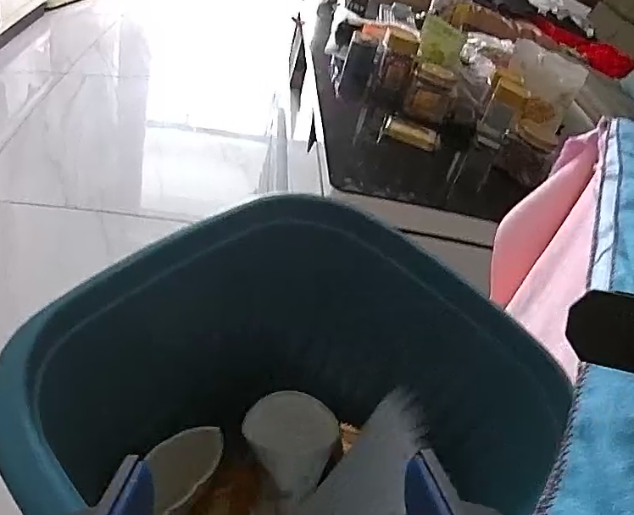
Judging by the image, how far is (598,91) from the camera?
1.720 meters

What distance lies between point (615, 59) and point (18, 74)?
2.528 m

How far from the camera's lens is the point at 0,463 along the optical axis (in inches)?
4.77

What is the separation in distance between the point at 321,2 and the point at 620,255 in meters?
1.592

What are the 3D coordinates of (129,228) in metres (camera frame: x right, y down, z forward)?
(-0.434, -0.076, 1.163)

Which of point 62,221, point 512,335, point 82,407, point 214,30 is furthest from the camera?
point 214,30

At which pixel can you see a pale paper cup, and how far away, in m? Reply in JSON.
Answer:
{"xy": [287, 439], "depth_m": 0.262}

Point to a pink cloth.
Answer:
(553,257)

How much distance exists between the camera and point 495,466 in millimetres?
222

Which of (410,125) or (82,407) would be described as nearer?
(82,407)

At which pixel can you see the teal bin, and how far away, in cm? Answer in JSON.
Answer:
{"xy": [69, 368], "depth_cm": 17.6}

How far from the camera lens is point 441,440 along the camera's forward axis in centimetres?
24.9

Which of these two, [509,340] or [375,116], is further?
[375,116]

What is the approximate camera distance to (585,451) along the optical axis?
123 mm

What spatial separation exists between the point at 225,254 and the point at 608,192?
0.212 meters

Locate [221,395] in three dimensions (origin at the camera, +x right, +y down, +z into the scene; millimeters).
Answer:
(-52, 75, 275)

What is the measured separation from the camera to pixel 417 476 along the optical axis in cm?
10.1

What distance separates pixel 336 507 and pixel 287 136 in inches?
58.39

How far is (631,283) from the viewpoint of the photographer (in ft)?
0.616

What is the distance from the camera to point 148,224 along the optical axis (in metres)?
1.192
